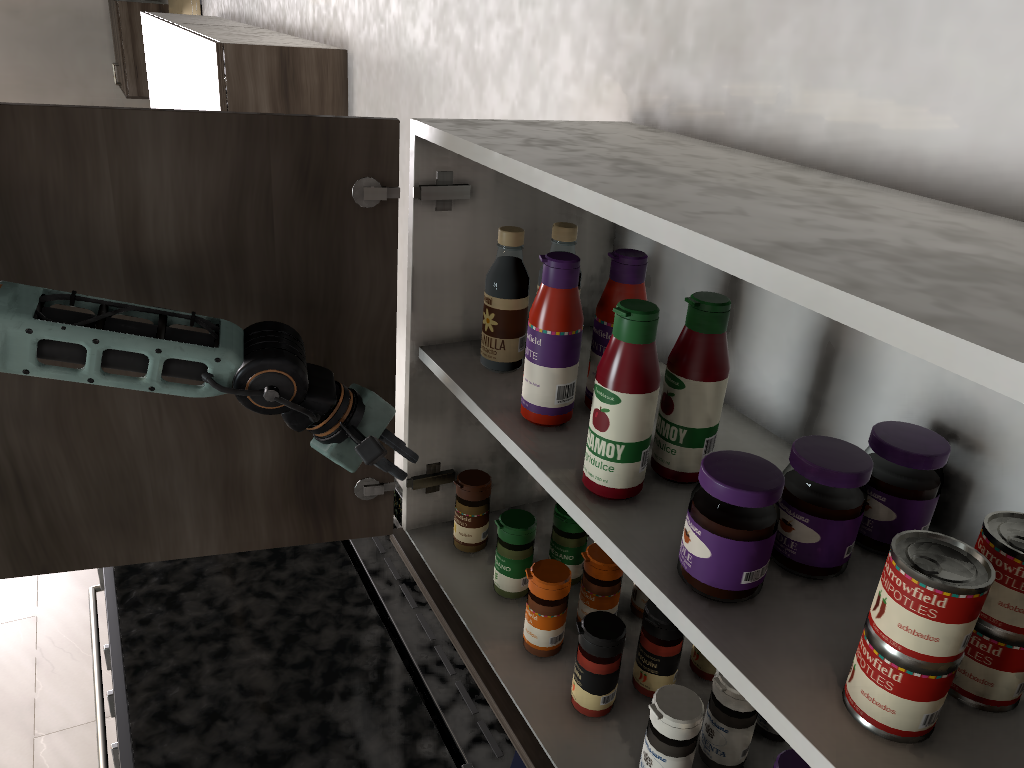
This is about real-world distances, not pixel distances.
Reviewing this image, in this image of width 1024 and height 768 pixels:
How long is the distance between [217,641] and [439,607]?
91.2 cm

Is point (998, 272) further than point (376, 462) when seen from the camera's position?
No

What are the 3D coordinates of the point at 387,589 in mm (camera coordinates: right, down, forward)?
(-292, 482, 1887)

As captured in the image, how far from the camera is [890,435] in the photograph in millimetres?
660

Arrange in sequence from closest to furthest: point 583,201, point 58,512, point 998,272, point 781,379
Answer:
point 998,272 < point 583,201 < point 781,379 < point 58,512

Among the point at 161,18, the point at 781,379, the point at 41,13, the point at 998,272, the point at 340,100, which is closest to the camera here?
the point at 998,272

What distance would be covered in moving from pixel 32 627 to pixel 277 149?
2778mm

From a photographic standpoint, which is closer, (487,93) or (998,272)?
(998,272)

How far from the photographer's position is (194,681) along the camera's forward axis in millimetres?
1587

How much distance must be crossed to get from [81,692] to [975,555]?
9.590 ft

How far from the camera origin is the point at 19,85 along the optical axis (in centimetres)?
557.2

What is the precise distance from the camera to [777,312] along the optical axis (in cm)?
84.3

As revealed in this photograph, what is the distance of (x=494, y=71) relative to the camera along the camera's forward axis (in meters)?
1.355

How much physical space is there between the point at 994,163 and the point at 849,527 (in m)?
0.310

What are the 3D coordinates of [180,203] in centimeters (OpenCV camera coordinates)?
(-35.4, -19.2, 85.7)

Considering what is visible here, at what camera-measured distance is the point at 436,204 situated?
94.8 cm

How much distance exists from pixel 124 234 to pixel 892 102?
766mm

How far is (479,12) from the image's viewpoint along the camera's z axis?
54.16 inches

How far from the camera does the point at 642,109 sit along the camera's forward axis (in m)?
1.017

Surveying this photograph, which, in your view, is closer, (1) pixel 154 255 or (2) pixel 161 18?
(1) pixel 154 255

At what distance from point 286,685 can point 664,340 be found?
1.082m

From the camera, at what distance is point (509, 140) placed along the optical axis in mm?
808

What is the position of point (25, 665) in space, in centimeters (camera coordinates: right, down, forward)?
(-166.7, 96.4, 275.4)
